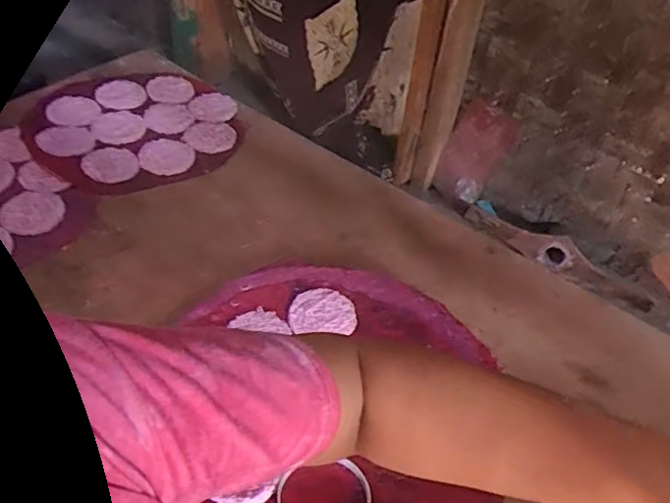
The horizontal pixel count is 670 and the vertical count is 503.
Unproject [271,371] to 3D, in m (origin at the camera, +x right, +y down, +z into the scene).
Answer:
(-0.034, 0.064, 0.324)

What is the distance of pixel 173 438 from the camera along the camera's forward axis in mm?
265

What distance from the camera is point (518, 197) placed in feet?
3.46

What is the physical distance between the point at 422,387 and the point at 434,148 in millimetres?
729

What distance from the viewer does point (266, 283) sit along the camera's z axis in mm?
761

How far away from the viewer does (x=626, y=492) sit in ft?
1.01

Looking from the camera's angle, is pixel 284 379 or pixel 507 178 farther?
pixel 507 178

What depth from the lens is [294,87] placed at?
1040 millimetres

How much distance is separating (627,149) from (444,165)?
0.30 meters

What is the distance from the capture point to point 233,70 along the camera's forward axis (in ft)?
3.96

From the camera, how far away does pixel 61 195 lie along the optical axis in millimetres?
867

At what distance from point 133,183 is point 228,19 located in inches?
15.39

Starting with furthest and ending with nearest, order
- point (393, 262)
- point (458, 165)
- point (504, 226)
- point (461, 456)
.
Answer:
point (458, 165), point (504, 226), point (393, 262), point (461, 456)

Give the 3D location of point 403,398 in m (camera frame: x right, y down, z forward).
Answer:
(0.041, 0.088, 0.366)

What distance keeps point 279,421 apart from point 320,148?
732 millimetres

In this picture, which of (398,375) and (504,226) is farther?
(504,226)

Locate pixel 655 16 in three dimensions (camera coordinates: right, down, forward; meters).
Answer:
(0.418, -0.307, 0.798)

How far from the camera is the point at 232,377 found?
11.93 inches

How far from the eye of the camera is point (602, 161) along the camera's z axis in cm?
94.3

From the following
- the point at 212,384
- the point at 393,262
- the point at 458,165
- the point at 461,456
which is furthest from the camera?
the point at 458,165

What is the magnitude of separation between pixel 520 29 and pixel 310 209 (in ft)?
1.38

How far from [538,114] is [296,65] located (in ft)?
1.31

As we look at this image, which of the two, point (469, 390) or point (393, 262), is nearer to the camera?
point (469, 390)
